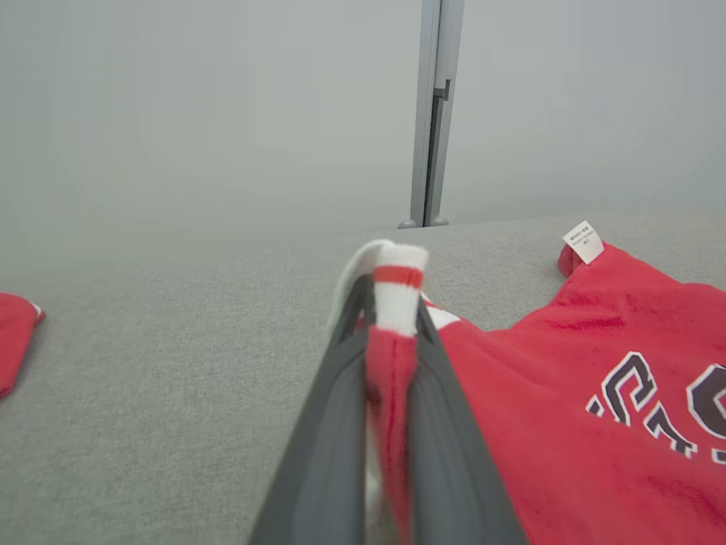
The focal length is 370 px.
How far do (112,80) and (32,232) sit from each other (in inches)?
11.87

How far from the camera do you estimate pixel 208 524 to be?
0.18 m

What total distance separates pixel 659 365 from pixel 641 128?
723 mm

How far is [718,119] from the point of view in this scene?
2.356 ft

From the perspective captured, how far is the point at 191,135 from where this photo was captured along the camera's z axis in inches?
23.84

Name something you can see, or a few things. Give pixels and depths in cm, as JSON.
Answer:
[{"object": "jersey", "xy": [667, 393], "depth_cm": 20.7}]

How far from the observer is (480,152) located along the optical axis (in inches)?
27.37

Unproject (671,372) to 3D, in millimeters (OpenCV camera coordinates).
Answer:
(196, 64, 217)

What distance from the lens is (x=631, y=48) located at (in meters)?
0.62

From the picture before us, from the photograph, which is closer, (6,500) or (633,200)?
(6,500)

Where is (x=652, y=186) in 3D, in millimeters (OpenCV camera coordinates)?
(669, -198, 789)

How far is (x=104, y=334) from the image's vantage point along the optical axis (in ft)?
0.95

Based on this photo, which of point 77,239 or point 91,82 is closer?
point 91,82

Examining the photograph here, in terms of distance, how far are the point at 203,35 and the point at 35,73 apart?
0.789 ft

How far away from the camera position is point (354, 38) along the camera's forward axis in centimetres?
56.5

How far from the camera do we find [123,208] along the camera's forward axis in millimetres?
650

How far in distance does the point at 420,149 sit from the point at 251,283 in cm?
45.8

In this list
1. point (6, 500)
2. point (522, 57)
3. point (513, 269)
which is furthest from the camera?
point (522, 57)
